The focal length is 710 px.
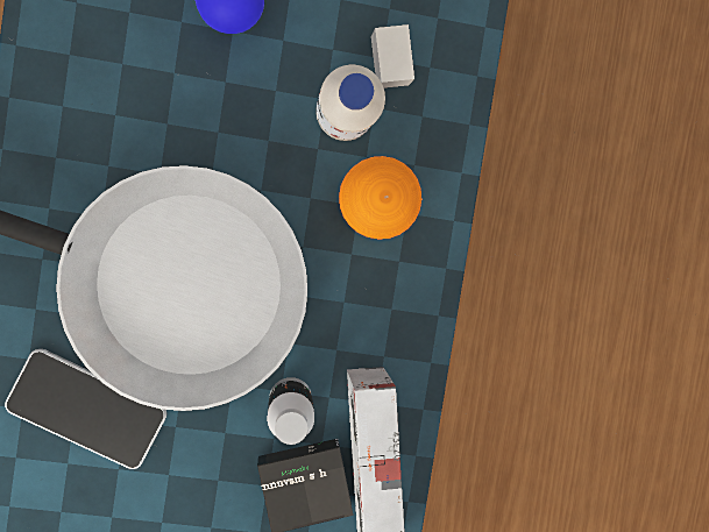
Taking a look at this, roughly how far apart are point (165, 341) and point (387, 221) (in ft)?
0.86

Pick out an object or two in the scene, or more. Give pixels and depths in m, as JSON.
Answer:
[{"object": "pan", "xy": [176, 285], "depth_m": 0.732}, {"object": "phone", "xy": [83, 409], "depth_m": 0.728}, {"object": "box", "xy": [304, 486], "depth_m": 0.734}, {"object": "bottle", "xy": [349, 101], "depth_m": 0.614}]

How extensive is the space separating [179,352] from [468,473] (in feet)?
3.56

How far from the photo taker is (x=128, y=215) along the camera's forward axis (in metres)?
0.72

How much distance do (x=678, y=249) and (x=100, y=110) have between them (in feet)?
4.55

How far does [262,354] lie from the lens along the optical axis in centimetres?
72.9

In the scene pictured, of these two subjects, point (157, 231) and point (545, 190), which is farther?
point (545, 190)

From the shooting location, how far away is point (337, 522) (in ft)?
2.53

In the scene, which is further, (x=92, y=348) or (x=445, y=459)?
(x=445, y=459)

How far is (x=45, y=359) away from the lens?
0.72m

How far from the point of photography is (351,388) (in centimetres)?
71.5

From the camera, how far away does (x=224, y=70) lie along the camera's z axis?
72.5cm

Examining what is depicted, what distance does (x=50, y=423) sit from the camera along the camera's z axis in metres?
0.73

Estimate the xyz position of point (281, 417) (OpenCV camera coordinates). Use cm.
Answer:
(-6.7, 13.8, 64.9)

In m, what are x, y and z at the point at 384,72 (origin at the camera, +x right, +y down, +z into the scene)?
(0.030, -0.193, 0.705)

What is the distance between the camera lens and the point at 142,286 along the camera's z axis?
72.9 cm

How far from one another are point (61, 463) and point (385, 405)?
0.35 meters

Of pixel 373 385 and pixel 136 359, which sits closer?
pixel 373 385
